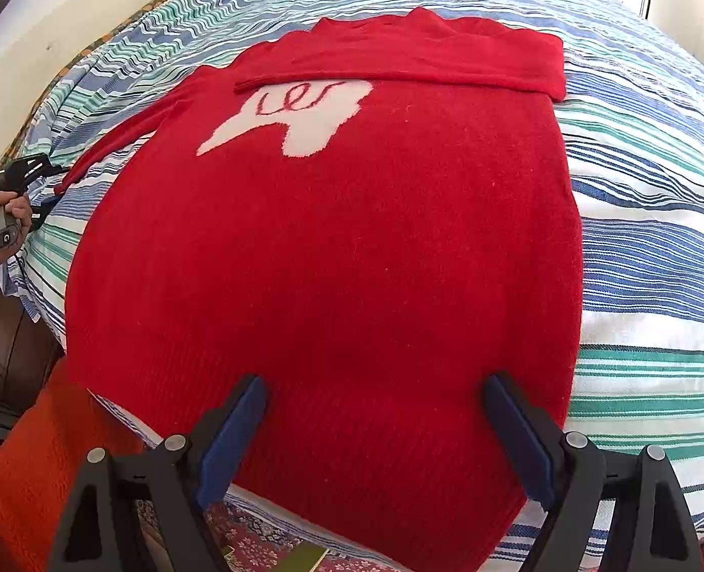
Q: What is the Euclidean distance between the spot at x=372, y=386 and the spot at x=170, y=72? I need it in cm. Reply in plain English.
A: Between the spot at x=372, y=386 and the spot at x=170, y=72, the distance is 59.9 cm.
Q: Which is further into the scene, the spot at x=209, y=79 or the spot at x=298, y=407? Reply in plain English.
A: Between the spot at x=209, y=79 and the spot at x=298, y=407, the greater distance from the camera belongs to the spot at x=209, y=79.
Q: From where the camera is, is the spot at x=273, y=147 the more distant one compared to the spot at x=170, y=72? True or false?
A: false
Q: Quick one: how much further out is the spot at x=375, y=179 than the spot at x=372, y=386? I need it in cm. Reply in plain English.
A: The depth offset of the spot at x=375, y=179 relative to the spot at x=372, y=386 is 3.8 cm.
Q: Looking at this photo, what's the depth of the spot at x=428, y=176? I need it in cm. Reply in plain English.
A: The camera is separated from the spot at x=428, y=176 by 12.9 cm.
